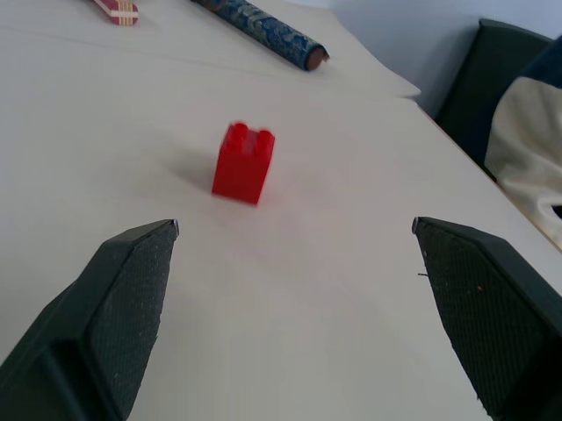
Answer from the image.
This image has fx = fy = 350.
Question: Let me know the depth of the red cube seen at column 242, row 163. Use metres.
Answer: In this image, the depth of the red cube seen at column 242, row 163 is roughly 0.211 metres.

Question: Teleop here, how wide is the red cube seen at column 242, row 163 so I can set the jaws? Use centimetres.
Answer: The estimated width of the red cube seen at column 242, row 163 is 3.1 centimetres.

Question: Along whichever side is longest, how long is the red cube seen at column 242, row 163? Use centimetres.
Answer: A ruler laid along the red cube seen at column 242, row 163 would read about 4.7 centimetres.

